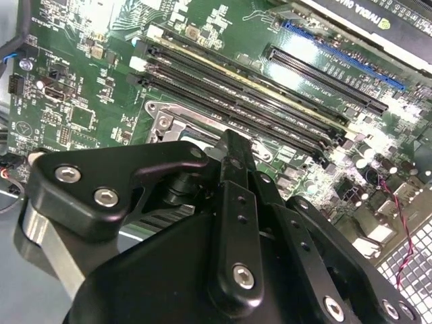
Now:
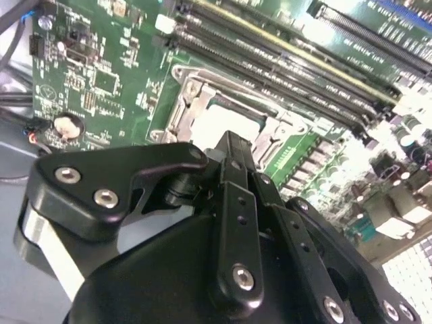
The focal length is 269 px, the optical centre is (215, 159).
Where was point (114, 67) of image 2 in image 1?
[90, 103]
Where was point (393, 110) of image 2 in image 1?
[345, 136]
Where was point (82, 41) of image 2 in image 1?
[61, 80]
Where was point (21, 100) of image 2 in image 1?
out of view
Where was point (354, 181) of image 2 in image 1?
[321, 205]
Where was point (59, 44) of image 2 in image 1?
[38, 83]
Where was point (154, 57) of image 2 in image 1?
[128, 94]
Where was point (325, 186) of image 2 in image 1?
hidden
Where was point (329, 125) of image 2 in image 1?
[291, 152]
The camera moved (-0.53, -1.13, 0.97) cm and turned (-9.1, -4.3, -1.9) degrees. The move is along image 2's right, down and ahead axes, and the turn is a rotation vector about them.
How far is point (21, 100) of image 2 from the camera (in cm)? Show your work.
Match in image 1: out of view, so can't triangulate
Depth ≈ 21.7 cm
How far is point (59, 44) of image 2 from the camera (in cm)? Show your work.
Match in image 1: (38, 83)
Lens distortion: small
Corrected for the turn = (38, 83) rotated by (9.1, 4.3, 1.9) degrees = (59, 33)
Shift in y = 33 - 44 = -11 px
Pixels from centre = 33 - 159 = -126 px
Depth = (focal length * move down - pixels from centre * move ahead) / shift = (269 * (-1.13) - (-126) * 0.97) / (-11) = (-303.97 - (-122.22)) / (-11) = -181.75 / (-11) = 16.5 cm
